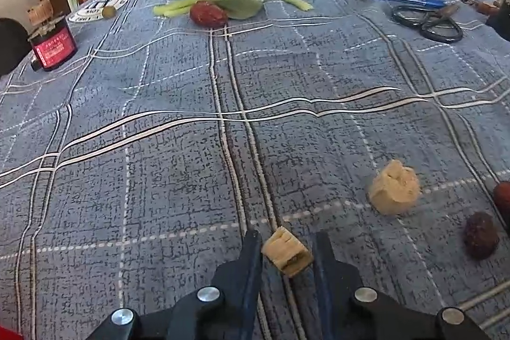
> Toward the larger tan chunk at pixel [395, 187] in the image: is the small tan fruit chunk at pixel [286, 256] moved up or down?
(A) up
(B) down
A
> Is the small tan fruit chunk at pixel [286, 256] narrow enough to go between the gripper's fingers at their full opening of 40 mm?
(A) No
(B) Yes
B
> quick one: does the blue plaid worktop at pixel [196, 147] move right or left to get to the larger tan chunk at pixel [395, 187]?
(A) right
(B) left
A
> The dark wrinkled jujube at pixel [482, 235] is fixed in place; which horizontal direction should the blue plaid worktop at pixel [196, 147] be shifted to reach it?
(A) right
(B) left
A
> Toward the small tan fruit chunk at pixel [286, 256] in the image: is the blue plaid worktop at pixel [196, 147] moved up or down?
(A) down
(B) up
A
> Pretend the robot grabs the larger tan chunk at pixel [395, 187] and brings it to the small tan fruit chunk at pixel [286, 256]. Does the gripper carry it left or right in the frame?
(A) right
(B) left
B
